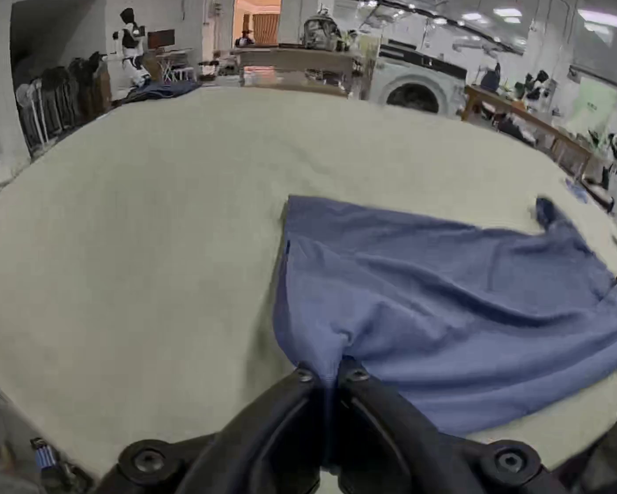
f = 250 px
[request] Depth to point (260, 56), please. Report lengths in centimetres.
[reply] 127.9 cm
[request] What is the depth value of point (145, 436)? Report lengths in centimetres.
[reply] 13.2 cm
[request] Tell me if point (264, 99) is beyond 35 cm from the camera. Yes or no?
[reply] Yes
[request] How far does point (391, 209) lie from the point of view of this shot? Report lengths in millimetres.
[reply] 333 mm
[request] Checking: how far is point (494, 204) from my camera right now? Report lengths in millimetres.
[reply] 392 mm
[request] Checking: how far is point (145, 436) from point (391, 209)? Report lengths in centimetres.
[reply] 37.5 cm
